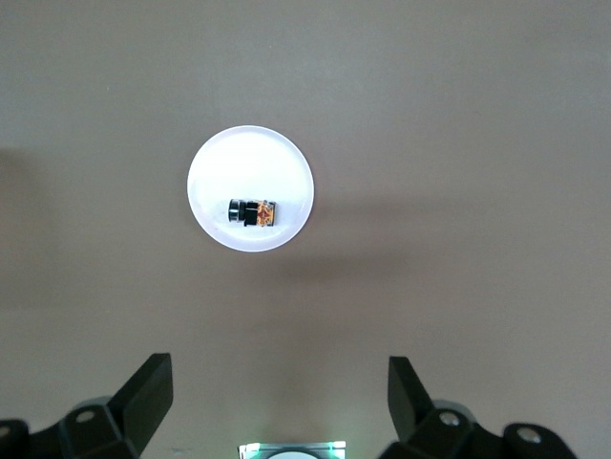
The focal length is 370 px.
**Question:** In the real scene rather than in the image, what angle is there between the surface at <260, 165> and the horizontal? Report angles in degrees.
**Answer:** 2 degrees

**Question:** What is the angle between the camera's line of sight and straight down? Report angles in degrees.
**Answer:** 13 degrees

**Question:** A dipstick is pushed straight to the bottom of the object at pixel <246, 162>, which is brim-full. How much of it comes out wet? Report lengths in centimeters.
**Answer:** 1.6 cm

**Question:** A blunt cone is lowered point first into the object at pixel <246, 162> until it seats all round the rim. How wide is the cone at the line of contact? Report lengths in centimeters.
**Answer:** 17.4 cm

